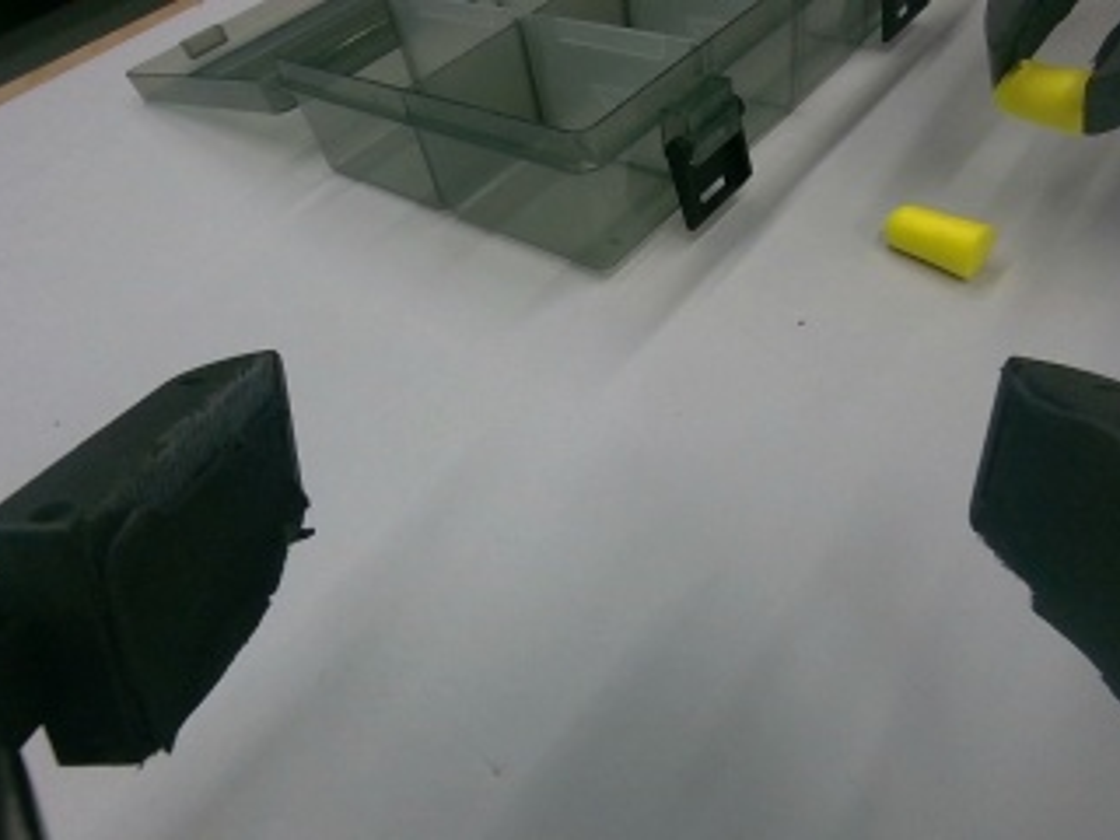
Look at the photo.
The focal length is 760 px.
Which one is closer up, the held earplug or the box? The held earplug
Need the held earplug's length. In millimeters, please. 18 mm
